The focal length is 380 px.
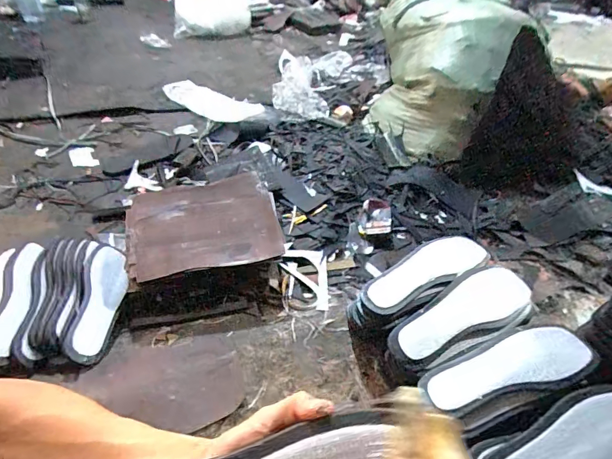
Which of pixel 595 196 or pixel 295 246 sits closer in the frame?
pixel 295 246

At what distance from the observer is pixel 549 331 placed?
21.09 inches

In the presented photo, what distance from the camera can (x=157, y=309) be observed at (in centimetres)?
73.4

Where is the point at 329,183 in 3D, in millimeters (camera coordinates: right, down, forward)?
(61, -120, 990)

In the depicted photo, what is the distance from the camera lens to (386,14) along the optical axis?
1.330 metres

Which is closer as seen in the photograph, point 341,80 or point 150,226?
point 150,226

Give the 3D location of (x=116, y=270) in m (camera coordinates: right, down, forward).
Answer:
(-0.376, 0.081, 0.752)

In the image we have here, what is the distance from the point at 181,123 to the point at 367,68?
753mm

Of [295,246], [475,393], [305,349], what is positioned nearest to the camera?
[475,393]

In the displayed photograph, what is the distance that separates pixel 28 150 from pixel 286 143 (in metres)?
0.738

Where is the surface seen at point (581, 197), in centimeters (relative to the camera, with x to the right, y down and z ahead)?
(68.7, -8.0, 94.9)

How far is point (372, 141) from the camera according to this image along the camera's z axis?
1141 mm

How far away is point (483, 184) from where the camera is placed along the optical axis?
3.231 ft

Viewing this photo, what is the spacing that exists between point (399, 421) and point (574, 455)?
1.030 feet

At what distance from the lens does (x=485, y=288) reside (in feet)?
1.913

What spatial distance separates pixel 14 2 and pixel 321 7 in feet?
4.991

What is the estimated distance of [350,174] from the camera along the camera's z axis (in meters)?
1.003

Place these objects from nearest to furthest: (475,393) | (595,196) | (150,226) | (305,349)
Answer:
(475,393) < (305,349) < (150,226) < (595,196)

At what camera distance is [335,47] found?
179.2 cm

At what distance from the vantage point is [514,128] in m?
0.987

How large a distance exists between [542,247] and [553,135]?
329 mm

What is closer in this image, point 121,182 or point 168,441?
point 168,441

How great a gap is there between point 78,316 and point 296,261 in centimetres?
43.0
